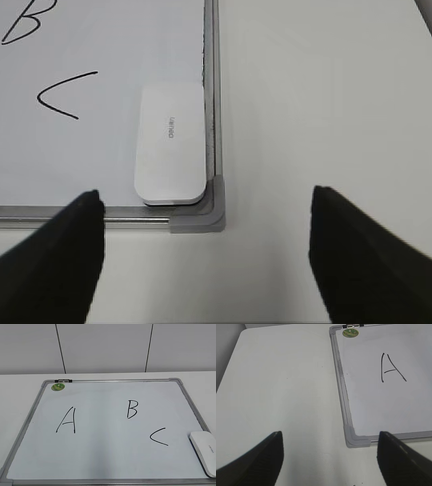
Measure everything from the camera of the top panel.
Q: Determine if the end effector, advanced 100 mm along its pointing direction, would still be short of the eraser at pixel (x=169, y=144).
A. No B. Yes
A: B.
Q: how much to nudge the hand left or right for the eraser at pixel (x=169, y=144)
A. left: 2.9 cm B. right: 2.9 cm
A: A.
